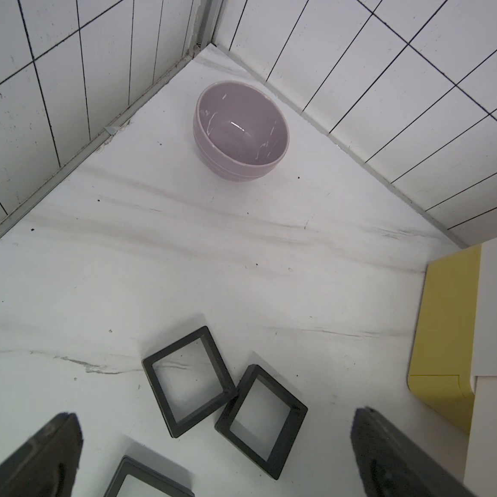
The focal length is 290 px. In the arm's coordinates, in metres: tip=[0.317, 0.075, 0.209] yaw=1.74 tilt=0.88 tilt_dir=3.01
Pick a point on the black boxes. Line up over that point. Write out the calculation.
Black boxes: at (189, 383)
Going straight down, the gripper lands at: (137, 392)
Error right in the image ≈ 0.050 m
Error up in the image ≈ 0.006 m
Image right, in the arm's axes = (cos(yaw), sin(yaw)) = (cos(1.74), sin(1.74)) = (-0.168, 0.986)
Image up, in the arm's axes = (-sin(yaw), cos(yaw)) = (-0.986, -0.168)
Move = error right × image right + error up × image up = 0.050 × (-0.168, 0.986) + 0.006 × (-0.986, -0.168) = (-0.014, 0.048) m
Goal = tip + move = (0.317, 0.075) + (-0.014, 0.048) = (0.303, 0.123) m
Length of the move = √((-0.014)² + 0.048²) = 0.050 m
Lined up to begin with (within 0.02 m)? 0.050 ≥ 0.02, so no
